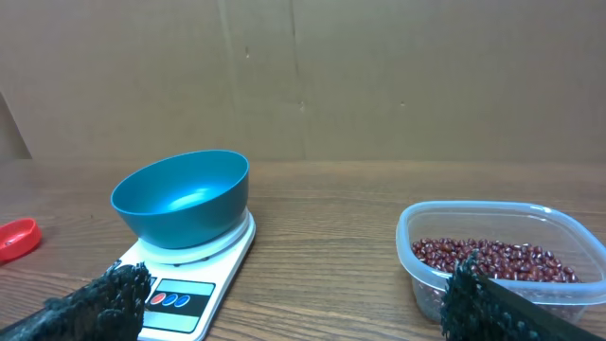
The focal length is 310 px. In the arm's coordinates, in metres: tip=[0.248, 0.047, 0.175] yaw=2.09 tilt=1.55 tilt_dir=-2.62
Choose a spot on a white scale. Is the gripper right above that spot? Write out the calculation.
White scale: at (185, 291)
Where the gripper would land: below the image
Gap right in the image ~ -0.138 m
Gap up in the image ~ 0.163 m
Image right, in the arm's axes = (cos(yaw), sin(yaw)) = (cos(2.09), sin(2.09)) = (-0.496, 0.868)
Image up, in the arm's axes = (-sin(yaw), cos(yaw)) = (-0.868, -0.496)
Move = gap right * image right + gap up * image up = -0.138 * (-0.496, 0.868) + 0.163 * (-0.868, -0.496) = (-0.073, -0.201) m
Goal = tip + move = (0.248, 0.047) + (-0.073, -0.201) = (0.175, -0.154) m
Length of the move = sqrt((-0.073)**2 + (-0.201)**2) = 0.214 m
Lined up (within 0.02 m)? 0.214 >= 0.02, so no
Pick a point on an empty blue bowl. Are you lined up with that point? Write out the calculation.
Empty blue bowl: at (182, 198)
Where the gripper would land: below the image
Gap right in the image ~ -0.190 m
Gap up in the image ~ 0.317 m
Image right, in the arm's axes = (cos(yaw), sin(yaw)) = (cos(2.09), sin(2.09)) = (-0.496, 0.868)
Image up, in the arm's axes = (-sin(yaw), cos(yaw)) = (-0.868, -0.496)
Move = gap right * image right + gap up * image up = -0.190 * (-0.496, 0.868) + 0.317 * (-0.868, -0.496) = (-0.181, -0.322) m
Goal = tip + move = (0.248, 0.047) + (-0.181, -0.322) = (0.067, -0.275) m
Length of the move = sqrt((-0.181)**2 + (-0.322)**2) = 0.369 m
Lined up (within 0.02 m)? 0.369 >= 0.02, so no
